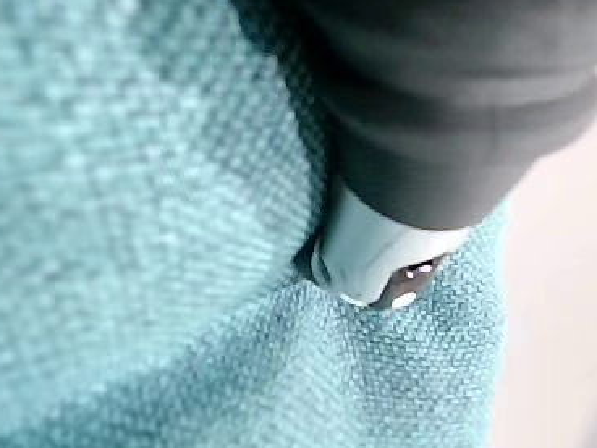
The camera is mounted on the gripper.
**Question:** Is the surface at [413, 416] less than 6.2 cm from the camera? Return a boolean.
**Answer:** false

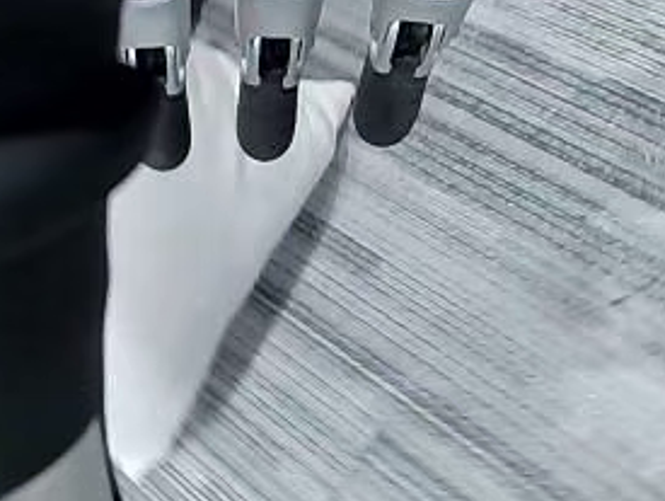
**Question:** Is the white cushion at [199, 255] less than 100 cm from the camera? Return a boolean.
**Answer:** true

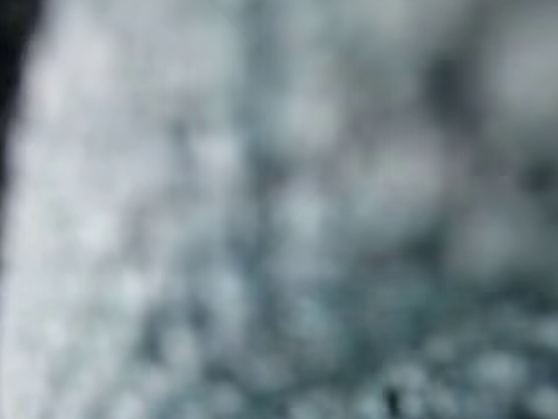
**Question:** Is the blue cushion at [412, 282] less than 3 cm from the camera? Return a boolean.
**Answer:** false

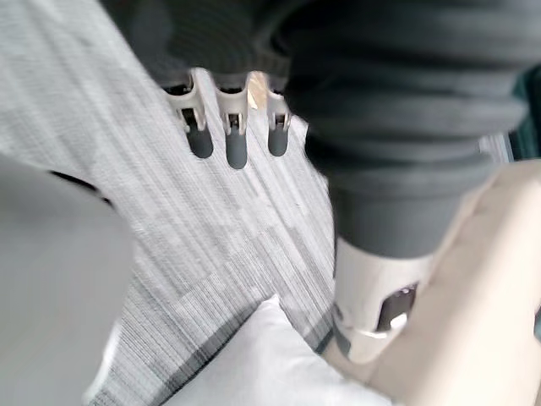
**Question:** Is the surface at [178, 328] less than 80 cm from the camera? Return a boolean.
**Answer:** true

